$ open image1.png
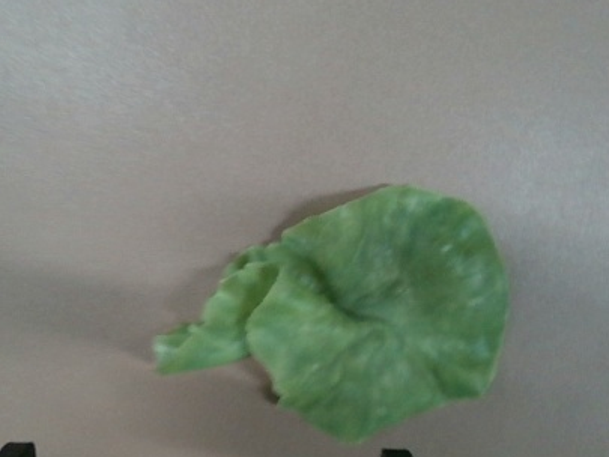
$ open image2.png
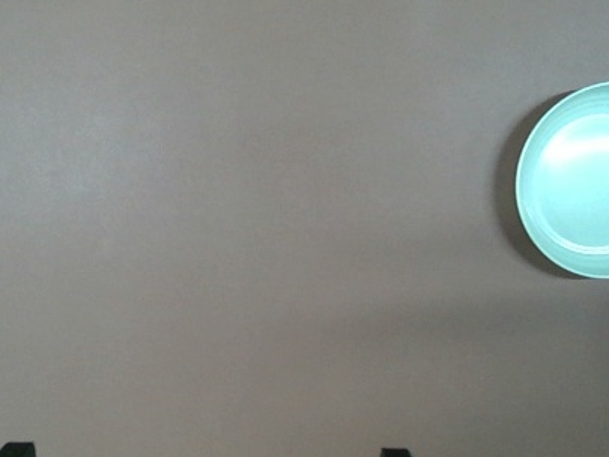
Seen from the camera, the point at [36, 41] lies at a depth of 58.5 centimetres.
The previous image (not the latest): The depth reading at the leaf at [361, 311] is 24.9 centimetres.
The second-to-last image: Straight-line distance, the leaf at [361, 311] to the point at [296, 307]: 3.3 centimetres.
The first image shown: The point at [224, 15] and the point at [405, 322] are 14.6 centimetres apart.
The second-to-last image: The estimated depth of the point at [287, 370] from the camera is 23.6 centimetres.
